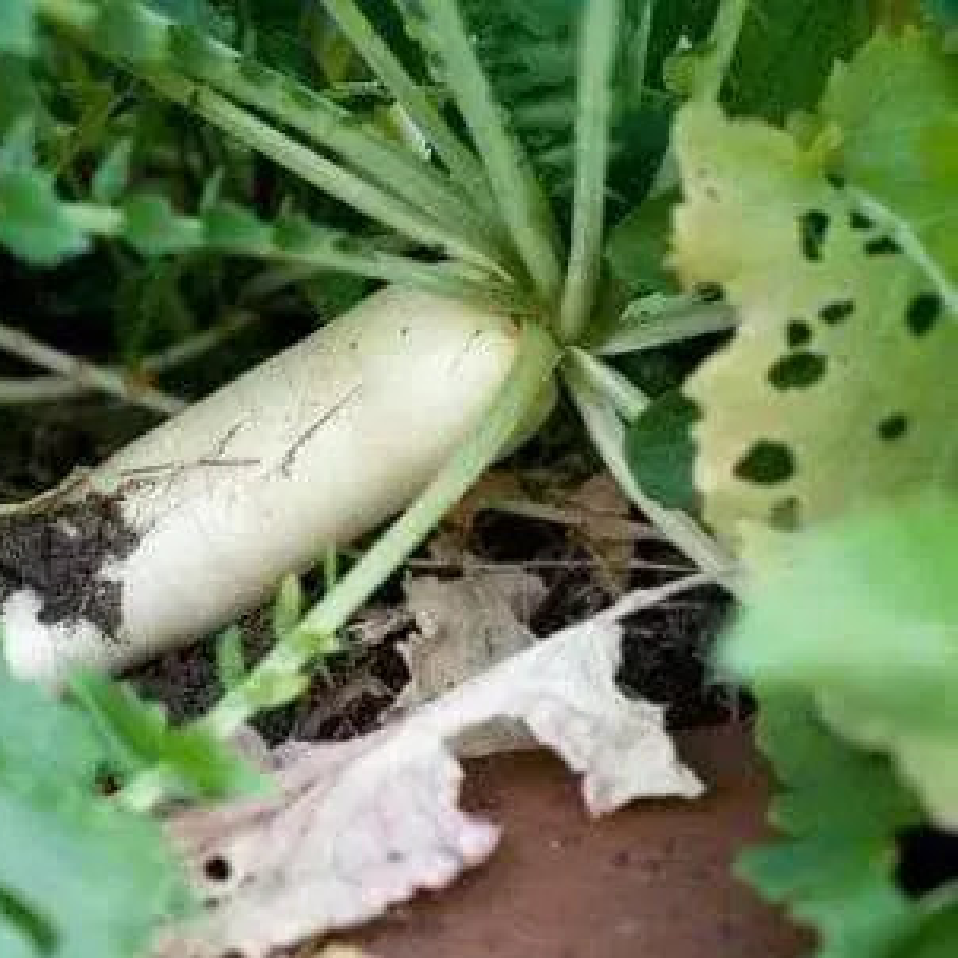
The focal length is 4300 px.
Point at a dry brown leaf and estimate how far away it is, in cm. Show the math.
Location: (404, 804)
Opposite edges: (157, 950), (645, 702)
Size in pixels = √((645 − 157)² + (950 − 702)²) = 547 px
Physical size ≈ 16.5 cm
Distance from the camera = focal length × physical size ÷ size in pixels = 4300 × 16.5 ÷ 547 = 129.7 cm
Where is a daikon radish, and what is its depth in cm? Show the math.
Location: (242, 483)
Opposite edges: (7, 636), (509, 318)
Size in pixels = √((509 − 7)² + (636 − 318)²) = 594 px
Physical size ≈ 20.3 cm
Distance from the camera = focal length × physical size ÷ size in pixels = 4300 × 20.3 ÷ 594 = 147.0 cm
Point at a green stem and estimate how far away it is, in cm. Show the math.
Location: (391, 540)
Opposite edges: (223, 734), (559, 353)
Size in pixels = √((559 − 223)² + (734 − 353)²) = 508 px
Physical size ≈ 16.3 cm
Distance from the camera = focal length × physical size ÷ size in pixels = 4300 × 16.3 ÷ 508 = 138.0 cm
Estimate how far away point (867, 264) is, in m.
1.291
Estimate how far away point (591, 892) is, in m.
1.284
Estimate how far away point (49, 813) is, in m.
1.163
